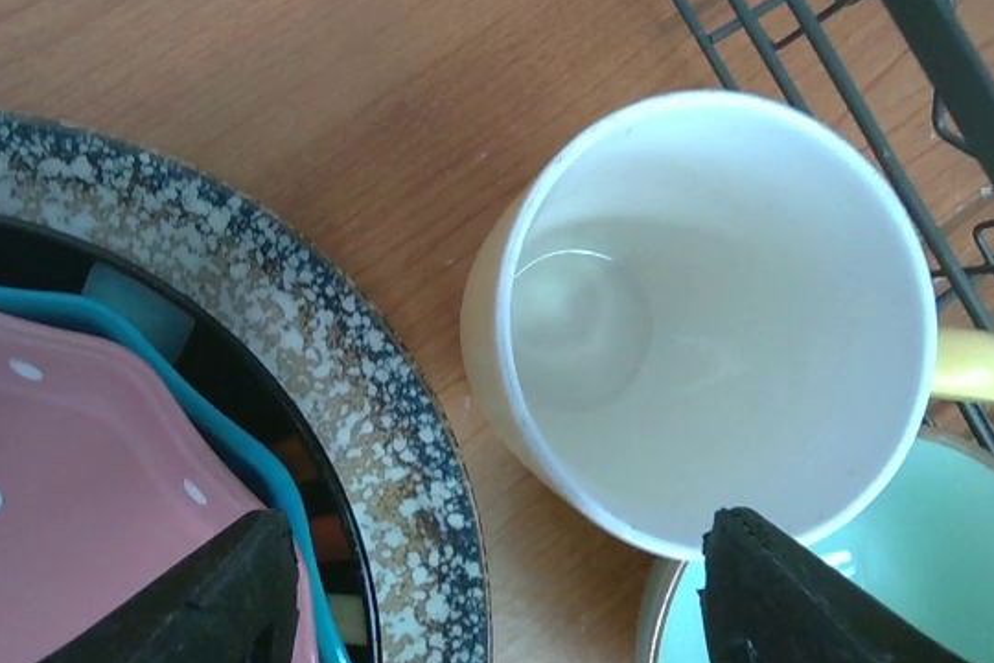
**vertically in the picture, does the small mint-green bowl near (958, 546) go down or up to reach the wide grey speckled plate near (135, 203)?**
up

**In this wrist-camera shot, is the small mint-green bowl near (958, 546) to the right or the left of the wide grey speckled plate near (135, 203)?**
right

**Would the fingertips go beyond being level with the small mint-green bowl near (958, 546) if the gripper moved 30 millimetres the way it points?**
no

